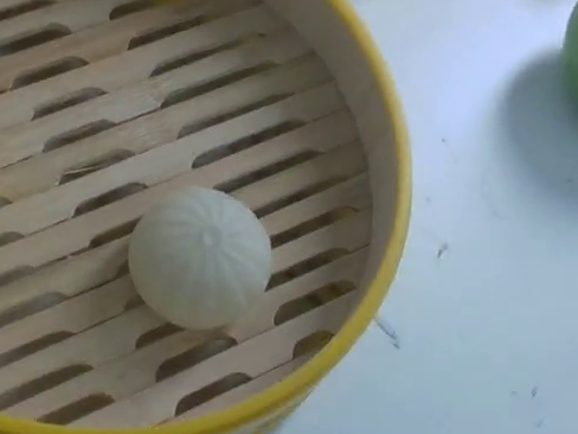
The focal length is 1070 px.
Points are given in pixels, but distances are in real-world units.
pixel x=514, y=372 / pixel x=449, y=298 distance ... 41 mm.
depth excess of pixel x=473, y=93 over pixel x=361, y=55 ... 85 mm.
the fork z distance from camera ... Can't see any fork.
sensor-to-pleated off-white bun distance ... 367 mm.
